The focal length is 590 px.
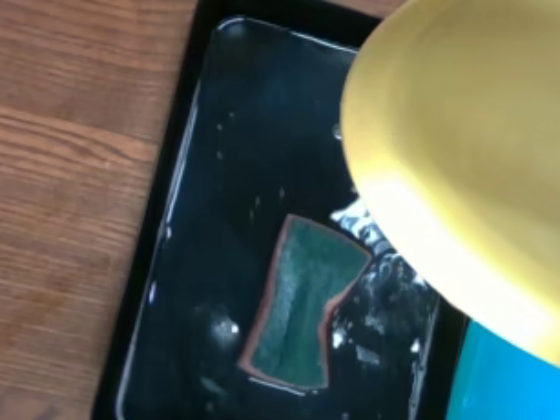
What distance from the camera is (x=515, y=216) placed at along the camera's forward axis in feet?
0.667

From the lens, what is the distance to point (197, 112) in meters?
0.364

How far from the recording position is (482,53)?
0.157 meters

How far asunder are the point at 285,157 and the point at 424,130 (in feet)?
0.585

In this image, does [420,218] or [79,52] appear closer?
[420,218]

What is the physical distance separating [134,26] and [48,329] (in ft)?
0.606

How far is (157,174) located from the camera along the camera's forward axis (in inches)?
14.07

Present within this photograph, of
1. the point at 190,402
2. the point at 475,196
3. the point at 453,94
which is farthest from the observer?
the point at 190,402

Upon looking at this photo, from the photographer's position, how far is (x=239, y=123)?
1.196ft

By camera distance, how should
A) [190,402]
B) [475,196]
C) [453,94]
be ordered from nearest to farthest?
1. [453,94]
2. [475,196]
3. [190,402]

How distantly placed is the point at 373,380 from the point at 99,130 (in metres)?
0.219

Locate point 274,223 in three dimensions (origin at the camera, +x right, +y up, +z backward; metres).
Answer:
(-0.002, -0.009, -0.358)

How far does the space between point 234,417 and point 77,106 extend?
0.203 m

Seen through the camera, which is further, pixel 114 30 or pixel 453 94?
pixel 114 30

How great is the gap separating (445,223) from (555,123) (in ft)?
0.197

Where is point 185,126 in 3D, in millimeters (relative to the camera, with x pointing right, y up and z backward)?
(-54, 48, -362)

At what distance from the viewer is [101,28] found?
373 mm

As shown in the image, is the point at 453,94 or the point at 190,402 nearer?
the point at 453,94

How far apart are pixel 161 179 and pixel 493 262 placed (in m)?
0.208

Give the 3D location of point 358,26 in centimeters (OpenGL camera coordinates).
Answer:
(4.9, 11.2, -37.0)

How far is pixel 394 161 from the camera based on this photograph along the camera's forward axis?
206mm

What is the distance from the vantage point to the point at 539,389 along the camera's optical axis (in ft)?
1.169

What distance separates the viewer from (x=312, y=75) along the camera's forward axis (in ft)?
1.216
